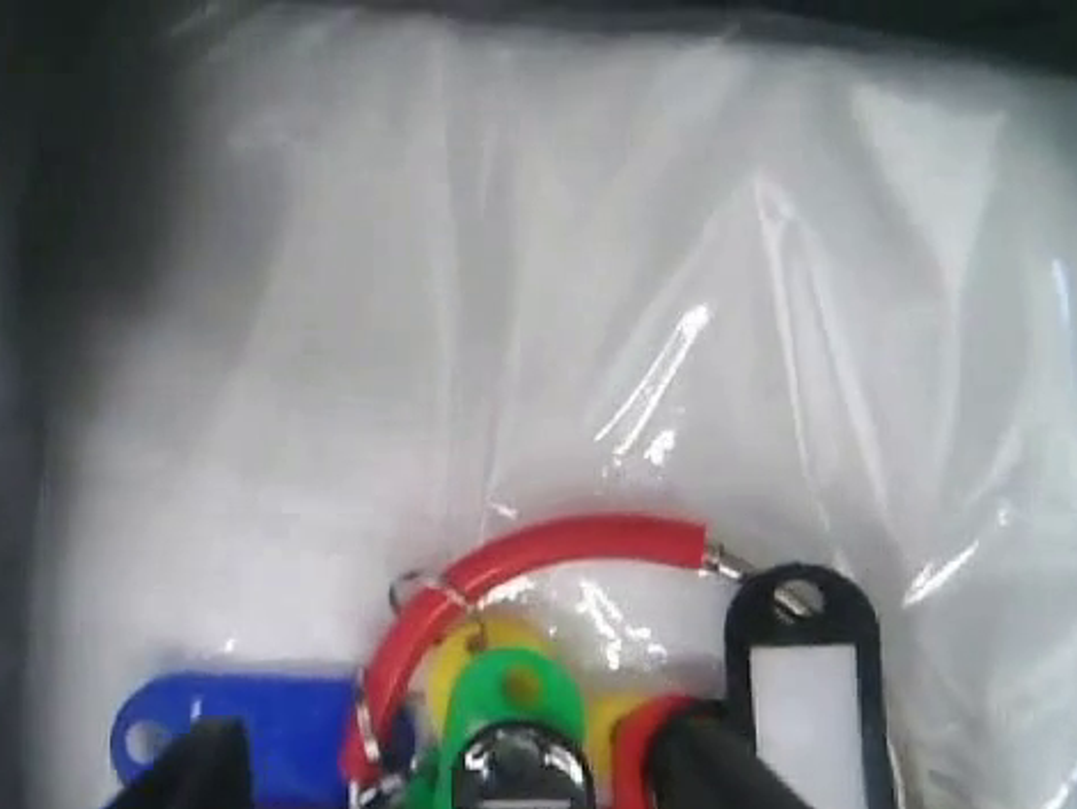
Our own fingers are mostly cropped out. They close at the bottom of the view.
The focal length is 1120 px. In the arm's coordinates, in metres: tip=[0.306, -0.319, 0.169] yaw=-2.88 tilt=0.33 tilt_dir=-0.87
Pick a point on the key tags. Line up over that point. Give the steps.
Key tags: pixel (516, 736)
Where the gripper would land: (499, 695)
Offset right in the image ≈ 0.003 m
Offset up in the image ≈ -0.006 m
Image right, in the arm's axes = (cos(yaw), sin(yaw)) = (cos(-2.88), sin(-2.88)) = (-0.966, -0.259)
Image up, in the arm's axes = (-sin(yaw), cos(yaw)) = (0.259, -0.966)
Move = offset right × image right + offset up × image up = 0.003 × (-0.966, -0.259) + (-0.006) × (0.259, -0.966) = (-0.004, 0.005) m
Goal = tip + move = (0.306, -0.319) + (-0.004, 0.005) = (0.302, -0.314) m
Distance to move = √((-0.004)² + 0.005²) = 0.006 m
Lined up already (within 0.02 m)? 0.006 < 0.02, so yes
